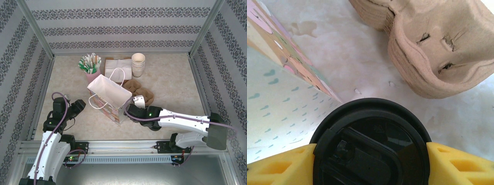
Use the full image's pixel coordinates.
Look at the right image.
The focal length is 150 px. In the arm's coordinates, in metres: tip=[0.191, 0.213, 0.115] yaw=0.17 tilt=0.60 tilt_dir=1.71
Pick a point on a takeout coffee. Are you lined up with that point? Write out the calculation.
Takeout coffee: at (370, 135)
Spot straight below the gripper: (371, 151)
Error right in the picture ≈ 0.000 m
Error up in the picture ≈ 0.011 m
Picture right, in the arm's axes = (cos(yaw), sin(yaw)) = (cos(0.17), sin(0.17)) = (0.986, 0.169)
Picture up, in the arm's axes = (-sin(yaw), cos(yaw)) = (-0.169, 0.986)
Move = error right * picture right + error up * picture up = 0.000 * (0.986, 0.169) + 0.011 * (-0.169, 0.986) = (-0.002, 0.011) m
Target = tip + move = (0.191, 0.213) + (-0.002, 0.011) = (0.189, 0.224) m
Length of the move = sqrt((-0.002)^2 + 0.011^2) = 0.011 m
Lined up (within 0.02 m)? 0.011 < 0.02, so yes
